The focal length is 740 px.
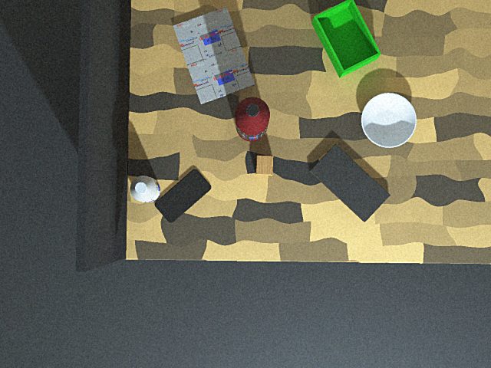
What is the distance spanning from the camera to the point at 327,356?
266.1 centimetres

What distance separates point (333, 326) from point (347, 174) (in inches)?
32.21

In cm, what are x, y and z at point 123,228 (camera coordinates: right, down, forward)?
(-37.2, 13.4, 226.0)

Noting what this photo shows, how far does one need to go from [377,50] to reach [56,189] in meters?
1.29

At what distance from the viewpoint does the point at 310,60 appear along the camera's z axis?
2.09 meters

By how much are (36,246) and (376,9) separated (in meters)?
1.45

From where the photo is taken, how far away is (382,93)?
204.6cm

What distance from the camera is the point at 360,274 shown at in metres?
2.67

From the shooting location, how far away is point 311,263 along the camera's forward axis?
267.6 cm

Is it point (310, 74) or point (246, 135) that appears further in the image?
point (310, 74)

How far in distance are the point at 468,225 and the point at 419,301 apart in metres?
0.67

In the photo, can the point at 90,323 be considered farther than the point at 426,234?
Yes

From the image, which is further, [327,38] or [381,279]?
[381,279]

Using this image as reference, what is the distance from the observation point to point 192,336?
266.4cm

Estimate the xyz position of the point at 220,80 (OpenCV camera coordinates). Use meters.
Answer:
(-0.070, -0.288, 2.078)

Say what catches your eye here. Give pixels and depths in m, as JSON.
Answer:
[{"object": "bottle", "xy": [145, 188], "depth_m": 1.932}, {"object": "book", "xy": [213, 55], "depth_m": 2.081}]

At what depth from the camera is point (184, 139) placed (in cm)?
208.3

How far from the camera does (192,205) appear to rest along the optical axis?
2.07m
